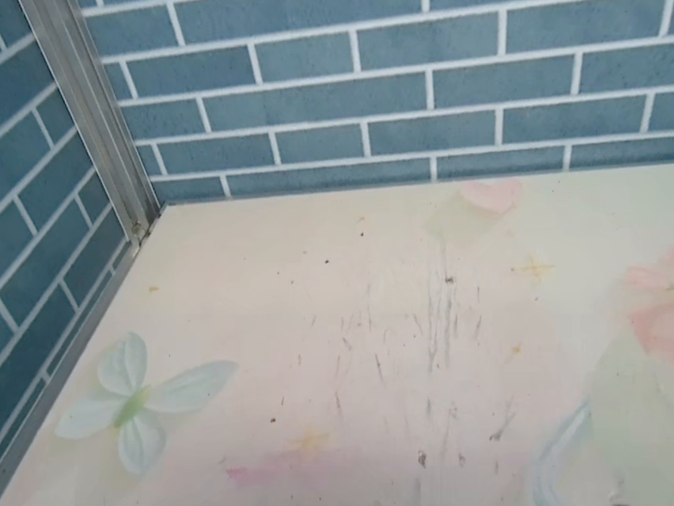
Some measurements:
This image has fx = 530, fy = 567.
### What's the camera depth reading for the spot at pixel 673,437?
280 mm

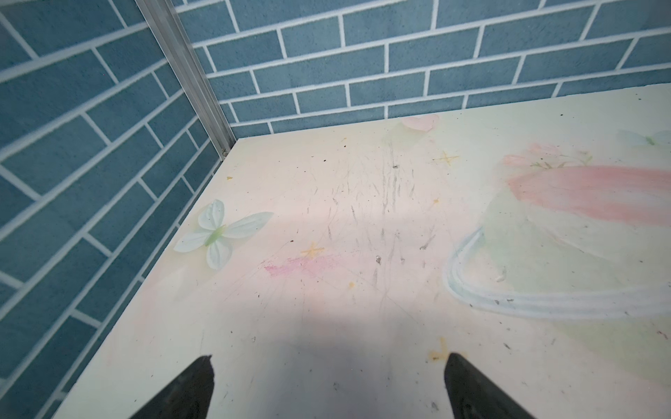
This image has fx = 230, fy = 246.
### What's the camera depth reading for the spot at pixel 602,290?
166 mm

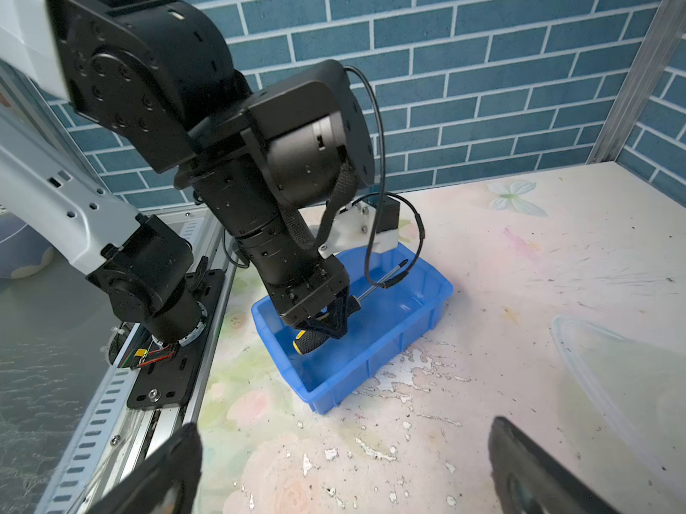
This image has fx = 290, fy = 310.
### What's the camera depth reading for the spot at pixel 559,32?
470 mm

